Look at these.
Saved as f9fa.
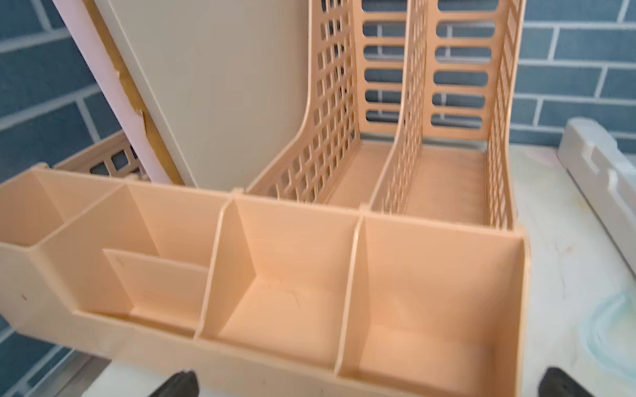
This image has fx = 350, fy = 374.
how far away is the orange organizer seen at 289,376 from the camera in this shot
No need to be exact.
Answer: Close to 0.18 m.
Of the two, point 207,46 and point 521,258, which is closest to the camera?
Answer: Point 521,258, it seems.
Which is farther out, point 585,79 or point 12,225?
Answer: I'd go with point 585,79.
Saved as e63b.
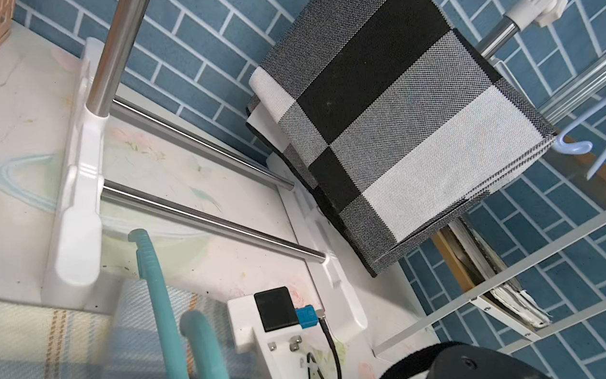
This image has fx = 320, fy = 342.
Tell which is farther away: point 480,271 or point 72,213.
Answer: Point 480,271 is farther.
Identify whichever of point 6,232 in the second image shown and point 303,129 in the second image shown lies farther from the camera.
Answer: Point 303,129 in the second image shown, it's more distant.
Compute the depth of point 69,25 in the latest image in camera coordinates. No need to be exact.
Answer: Looks like 0.45 m.
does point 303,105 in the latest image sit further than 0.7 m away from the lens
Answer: No
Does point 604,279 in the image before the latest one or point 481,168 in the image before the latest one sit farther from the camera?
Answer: Point 481,168 in the image before the latest one is the farther one.
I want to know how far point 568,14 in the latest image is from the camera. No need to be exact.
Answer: Estimated at 0.69 m.
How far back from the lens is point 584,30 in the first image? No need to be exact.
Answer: I'd estimate 0.34 m.
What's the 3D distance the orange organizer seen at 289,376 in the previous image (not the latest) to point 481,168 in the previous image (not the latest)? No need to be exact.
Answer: Straight line: 0.31 m.
